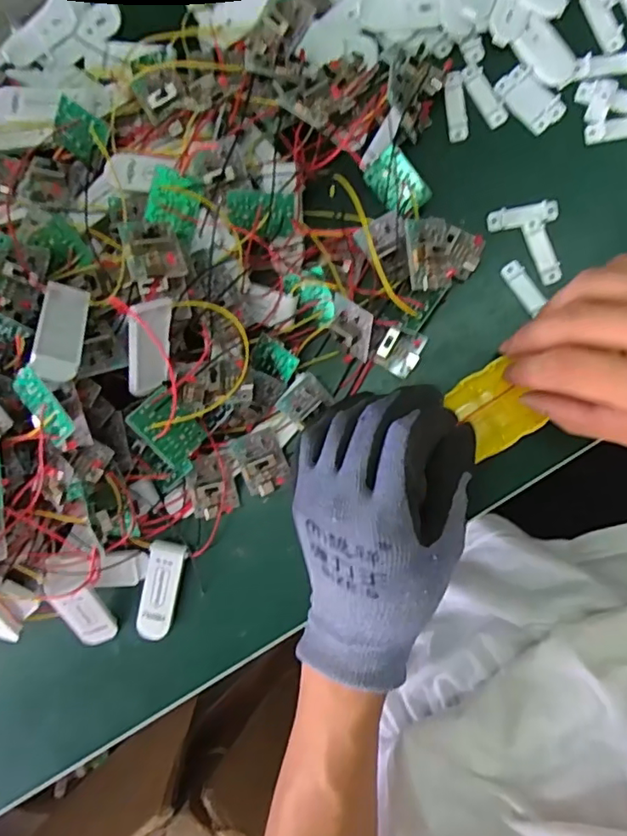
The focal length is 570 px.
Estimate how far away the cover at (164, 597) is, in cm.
33.9
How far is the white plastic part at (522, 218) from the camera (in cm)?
31.1
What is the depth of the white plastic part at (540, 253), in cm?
31.0
